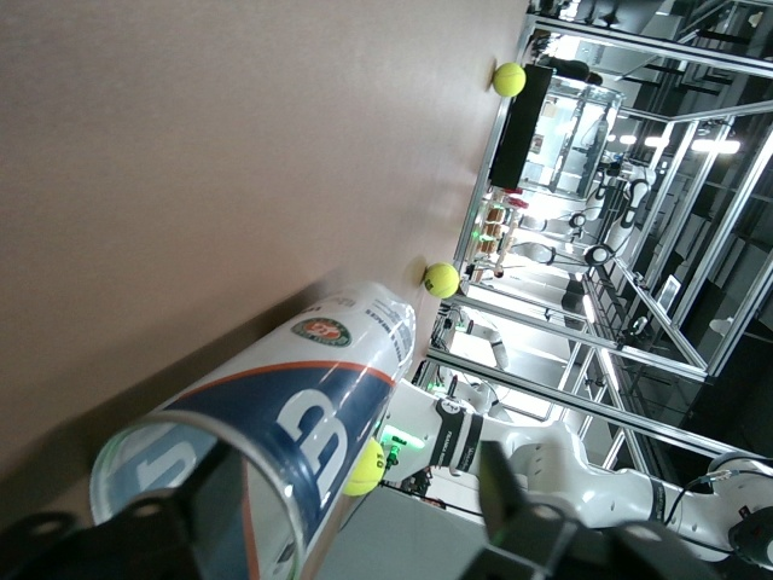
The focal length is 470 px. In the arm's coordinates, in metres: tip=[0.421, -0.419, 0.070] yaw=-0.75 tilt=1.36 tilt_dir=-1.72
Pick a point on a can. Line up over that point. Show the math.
Can: at (298, 401)
Going straight down, the gripper lands at: (324, 458)
Gap right in the image ≈ 0.014 m (measured in the arm's xy plane; from this camera angle, the point appears left of the landing spot)
Gap up in the image ≈ 0.007 m
Image right, in the arm's axes = (cos(yaw), sin(yaw)) = (cos(-0.75), sin(-0.75)) = (0.732, -0.682)
Image up, in the arm's axes = (-sin(yaw), cos(yaw)) = (0.682, 0.732)
Move = gap right × image right + gap up × image up = 0.014 × (0.732, -0.682) + 0.007 × (0.682, 0.732) = (0.015, -0.004) m
New position = tip + move = (0.421, -0.419) + (0.015, -0.004) = (0.436, -0.423) m
Distance to move = √(0.015² + (-0.004)²) = 0.016 m
Lined up already (within 0.02 m)? 0.016 < 0.02, so yes
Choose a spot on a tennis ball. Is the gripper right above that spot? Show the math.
Tennis ball: at (368, 471)
Going straight down, the gripper lands at: (324, 458)
Gap right in the image ≈ 0.053 m
Gap up in the image ≈ -0.343 m
Image right, in the arm's axes = (cos(yaw), sin(yaw)) = (cos(-0.75), sin(-0.75)) = (0.732, -0.682)
Image up, in the arm's axes = (-sin(yaw), cos(yaw)) = (0.682, 0.732)
Move = gap right × image right + gap up × image up = 0.053 × (0.732, -0.682) + (-0.343) × (0.682, 0.732) = (-0.195, -0.287) m
New position = tip + move = (0.421, -0.419) + (-0.195, -0.287) = (0.226, -0.706) m
Distance to move = √((-0.195)² + (-0.287)²) = 0.347 m
Lined up (within 0.02 m)? 0.347 ≥ 0.02, so no
